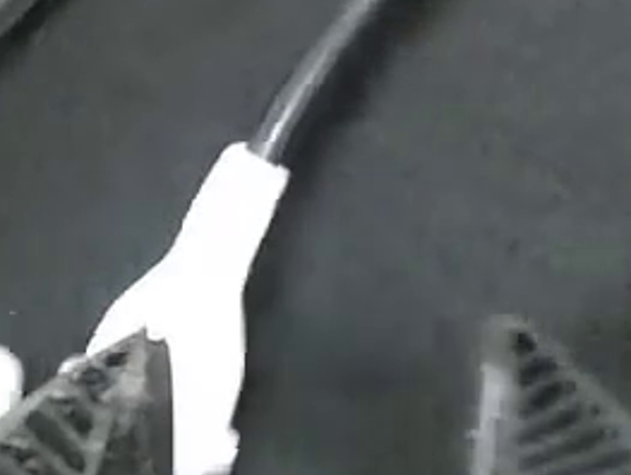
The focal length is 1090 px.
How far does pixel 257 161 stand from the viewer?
0.483ft

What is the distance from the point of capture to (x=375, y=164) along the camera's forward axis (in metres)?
0.149

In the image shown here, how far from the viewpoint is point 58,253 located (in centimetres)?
15.4

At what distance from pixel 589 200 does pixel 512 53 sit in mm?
22

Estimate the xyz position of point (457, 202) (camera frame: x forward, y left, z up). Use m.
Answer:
(0.148, -0.019, 0.005)

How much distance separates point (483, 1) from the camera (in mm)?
146

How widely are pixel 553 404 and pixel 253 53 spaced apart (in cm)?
6.5

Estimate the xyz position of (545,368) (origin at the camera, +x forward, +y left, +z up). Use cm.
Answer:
(11.8, -2.5, -1.4)

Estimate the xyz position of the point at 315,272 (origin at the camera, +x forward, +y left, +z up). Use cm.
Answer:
(15.0, 0.0, -0.5)

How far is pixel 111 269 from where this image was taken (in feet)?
0.502

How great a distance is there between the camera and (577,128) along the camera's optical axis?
146 millimetres

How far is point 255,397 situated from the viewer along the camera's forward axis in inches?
5.98

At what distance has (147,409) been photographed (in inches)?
4.55

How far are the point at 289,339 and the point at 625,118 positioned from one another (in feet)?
0.176

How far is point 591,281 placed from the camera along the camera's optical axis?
0.146m

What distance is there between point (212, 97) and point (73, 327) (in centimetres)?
3.8
